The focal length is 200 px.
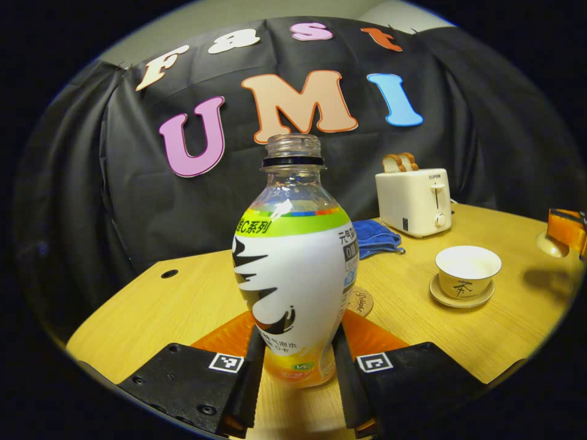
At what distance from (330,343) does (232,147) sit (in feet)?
2.145

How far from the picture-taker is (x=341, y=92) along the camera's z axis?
536 millimetres

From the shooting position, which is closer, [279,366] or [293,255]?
[293,255]

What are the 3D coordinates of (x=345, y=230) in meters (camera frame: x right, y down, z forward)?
(0.022, 0.005, 0.078)

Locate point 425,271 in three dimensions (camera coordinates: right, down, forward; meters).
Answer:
(0.198, 0.086, 0.235)

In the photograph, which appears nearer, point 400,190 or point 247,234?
point 247,234

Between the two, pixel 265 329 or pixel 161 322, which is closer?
pixel 265 329

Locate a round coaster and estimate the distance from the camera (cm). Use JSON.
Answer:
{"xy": [361, 301], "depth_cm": 20.5}

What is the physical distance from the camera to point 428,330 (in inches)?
4.81

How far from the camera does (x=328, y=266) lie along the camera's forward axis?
70 millimetres

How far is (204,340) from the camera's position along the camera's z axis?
0.079 meters

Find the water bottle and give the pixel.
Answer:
(294,263)

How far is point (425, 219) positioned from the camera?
1.140 feet

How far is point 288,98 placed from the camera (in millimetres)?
538

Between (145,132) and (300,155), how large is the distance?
85.9 cm

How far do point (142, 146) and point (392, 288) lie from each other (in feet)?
3.043

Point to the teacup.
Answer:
[467, 269]

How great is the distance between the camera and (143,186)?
0.588m

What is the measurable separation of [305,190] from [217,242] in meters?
0.648

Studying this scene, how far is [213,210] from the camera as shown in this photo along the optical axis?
63.5 cm
